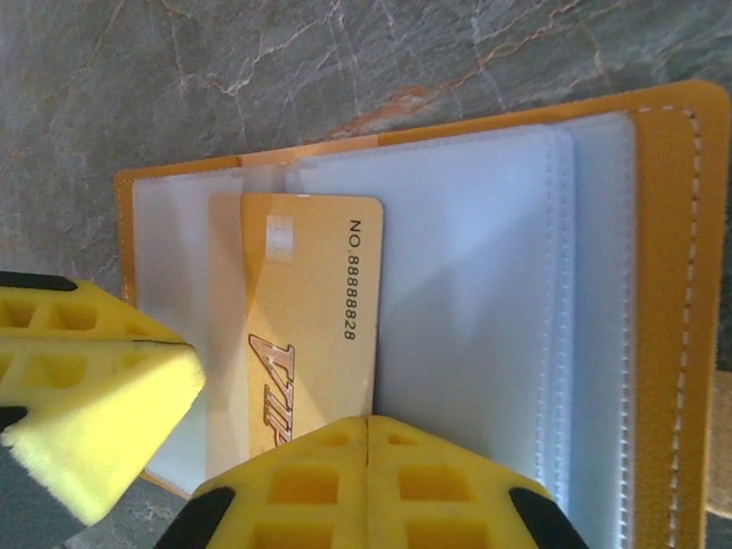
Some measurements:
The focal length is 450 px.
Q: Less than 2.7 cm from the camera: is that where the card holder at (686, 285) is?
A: No.
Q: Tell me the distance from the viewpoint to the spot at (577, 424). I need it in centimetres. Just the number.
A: 7.3
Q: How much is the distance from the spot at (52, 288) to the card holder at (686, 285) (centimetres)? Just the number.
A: 13.5
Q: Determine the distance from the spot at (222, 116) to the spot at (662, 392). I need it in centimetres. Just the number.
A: 12.3
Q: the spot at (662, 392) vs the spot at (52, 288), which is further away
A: spot at (52, 288)
